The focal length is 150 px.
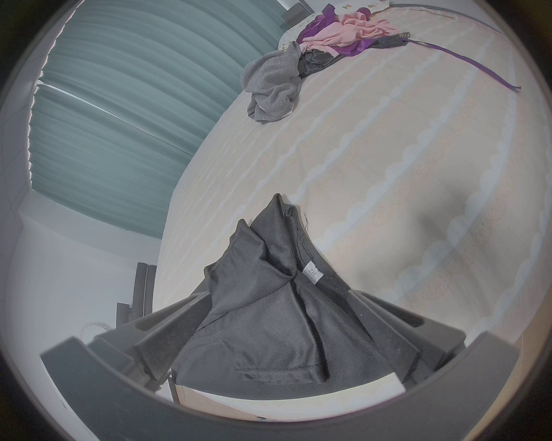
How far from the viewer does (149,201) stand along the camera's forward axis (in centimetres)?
164.7

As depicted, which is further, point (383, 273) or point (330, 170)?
point (330, 170)

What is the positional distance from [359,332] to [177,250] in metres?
0.61

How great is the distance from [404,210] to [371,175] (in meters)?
0.05

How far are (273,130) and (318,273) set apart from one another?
0.30 metres

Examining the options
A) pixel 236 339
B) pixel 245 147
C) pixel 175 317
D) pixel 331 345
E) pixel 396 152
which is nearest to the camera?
pixel 175 317

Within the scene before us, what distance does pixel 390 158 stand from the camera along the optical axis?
0.12 meters

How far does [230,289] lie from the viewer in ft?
0.69

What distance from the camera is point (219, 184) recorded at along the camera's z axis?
395mm

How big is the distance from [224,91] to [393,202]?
1.60m

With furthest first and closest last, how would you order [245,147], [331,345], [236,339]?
[245,147] → [236,339] → [331,345]

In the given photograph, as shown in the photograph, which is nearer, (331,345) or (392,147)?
(331,345)

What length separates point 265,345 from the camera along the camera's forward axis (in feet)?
0.43

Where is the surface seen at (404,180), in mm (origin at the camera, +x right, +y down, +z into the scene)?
(118, -37, 108)

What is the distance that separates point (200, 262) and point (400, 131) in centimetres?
42.8

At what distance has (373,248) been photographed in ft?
0.37

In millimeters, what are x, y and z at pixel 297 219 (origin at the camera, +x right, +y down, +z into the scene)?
(25, -1, 172)

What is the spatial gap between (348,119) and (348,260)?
0.609 feet

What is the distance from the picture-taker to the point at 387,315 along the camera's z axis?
5.3 cm

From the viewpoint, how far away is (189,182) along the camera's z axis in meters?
0.77

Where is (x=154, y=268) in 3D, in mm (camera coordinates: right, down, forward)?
(-1836, 718, 1794)

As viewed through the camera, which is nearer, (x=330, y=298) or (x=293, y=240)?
(x=330, y=298)

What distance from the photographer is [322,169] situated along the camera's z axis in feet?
0.58
